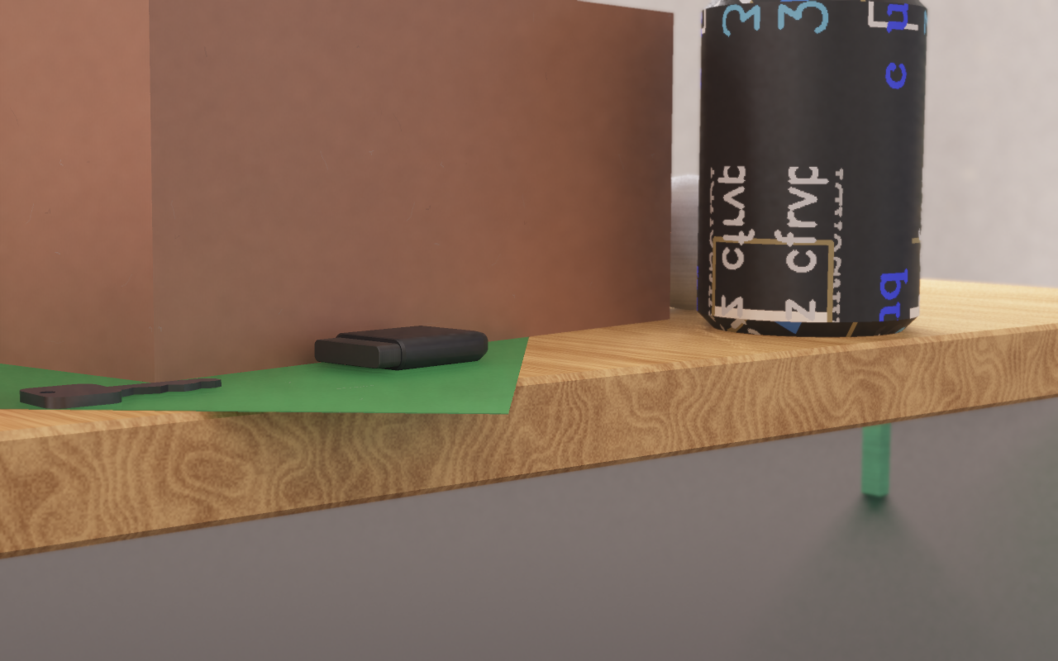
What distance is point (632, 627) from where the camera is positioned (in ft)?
8.81

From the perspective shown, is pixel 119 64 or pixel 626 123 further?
pixel 626 123

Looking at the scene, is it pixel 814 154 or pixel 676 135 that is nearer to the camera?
pixel 814 154

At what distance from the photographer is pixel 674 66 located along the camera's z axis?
4567mm

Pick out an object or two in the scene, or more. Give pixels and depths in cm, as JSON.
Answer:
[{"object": "key", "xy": [104, 393], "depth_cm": 43.7}]

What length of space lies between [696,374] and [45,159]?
0.682ft

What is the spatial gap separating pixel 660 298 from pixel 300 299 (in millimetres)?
197

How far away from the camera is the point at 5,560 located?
10.196 feet

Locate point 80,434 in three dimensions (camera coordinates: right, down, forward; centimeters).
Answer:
(-10.6, 2.4, 40.7)

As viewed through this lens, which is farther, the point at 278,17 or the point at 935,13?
the point at 935,13

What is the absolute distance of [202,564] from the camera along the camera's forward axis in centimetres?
308.5

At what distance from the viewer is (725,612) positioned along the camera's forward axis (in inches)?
109.38

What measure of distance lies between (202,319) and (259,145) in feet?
0.18

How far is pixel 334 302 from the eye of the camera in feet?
1.75

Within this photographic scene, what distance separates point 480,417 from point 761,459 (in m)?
3.78

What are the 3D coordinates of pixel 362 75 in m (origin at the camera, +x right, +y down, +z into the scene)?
(-0.052, -0.079, 0.538)

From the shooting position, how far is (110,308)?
0.49m

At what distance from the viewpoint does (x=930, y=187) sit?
5162 millimetres
